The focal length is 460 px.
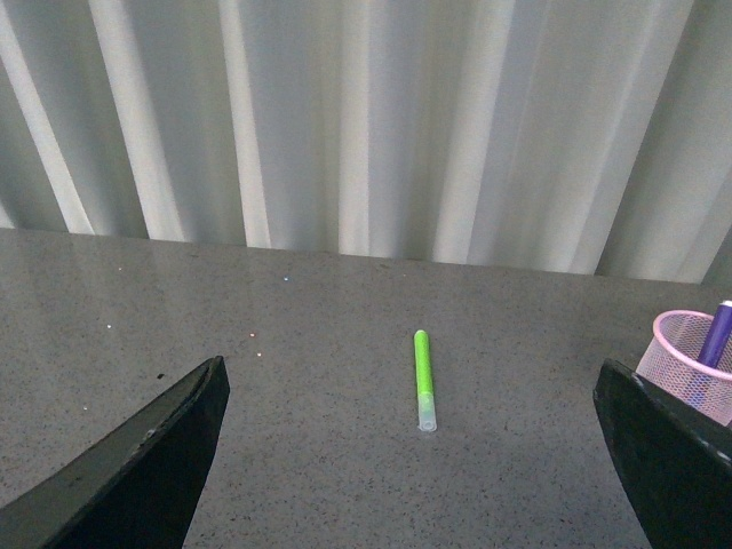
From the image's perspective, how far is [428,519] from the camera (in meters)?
0.342

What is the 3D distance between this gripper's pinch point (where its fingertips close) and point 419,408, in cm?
34.5

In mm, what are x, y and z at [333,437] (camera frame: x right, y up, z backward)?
(-29, -139, -405)

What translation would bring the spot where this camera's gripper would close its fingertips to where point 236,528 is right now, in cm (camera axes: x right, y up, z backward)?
(-10.3, -16.0, -22.9)

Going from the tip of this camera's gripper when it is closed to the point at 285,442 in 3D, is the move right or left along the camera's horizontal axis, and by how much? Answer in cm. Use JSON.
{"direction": "left", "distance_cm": 7.9}

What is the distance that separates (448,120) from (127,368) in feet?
1.579

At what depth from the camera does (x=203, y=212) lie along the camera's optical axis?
710 mm

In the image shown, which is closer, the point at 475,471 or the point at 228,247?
the point at 475,471

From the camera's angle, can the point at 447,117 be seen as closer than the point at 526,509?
No

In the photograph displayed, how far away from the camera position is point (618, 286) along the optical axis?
65.5cm

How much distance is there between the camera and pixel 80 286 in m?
0.595

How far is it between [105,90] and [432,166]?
1.504 feet

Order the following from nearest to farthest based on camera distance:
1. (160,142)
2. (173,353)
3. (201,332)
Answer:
1. (173,353)
2. (201,332)
3. (160,142)

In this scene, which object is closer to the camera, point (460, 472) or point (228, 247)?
point (460, 472)

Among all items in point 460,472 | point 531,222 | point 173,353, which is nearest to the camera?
point 460,472

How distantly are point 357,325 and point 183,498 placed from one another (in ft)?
1.532

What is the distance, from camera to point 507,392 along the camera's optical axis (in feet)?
1.513

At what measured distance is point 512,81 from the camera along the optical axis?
1.788 ft

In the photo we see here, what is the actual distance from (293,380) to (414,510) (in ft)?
0.580

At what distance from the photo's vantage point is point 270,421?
1.369 ft

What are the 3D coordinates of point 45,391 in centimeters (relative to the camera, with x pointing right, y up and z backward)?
(-31.0, -10.7, -43.7)

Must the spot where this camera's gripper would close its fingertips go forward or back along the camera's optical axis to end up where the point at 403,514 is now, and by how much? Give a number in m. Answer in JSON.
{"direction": "forward", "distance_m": 0.243}

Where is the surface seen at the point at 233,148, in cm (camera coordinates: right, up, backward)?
(-18.6, 18.7, -64.1)

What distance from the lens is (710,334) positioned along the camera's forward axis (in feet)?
1.351

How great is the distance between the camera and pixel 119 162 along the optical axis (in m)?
0.679

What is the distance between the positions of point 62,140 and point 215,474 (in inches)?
20.63

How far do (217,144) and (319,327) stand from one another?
317mm
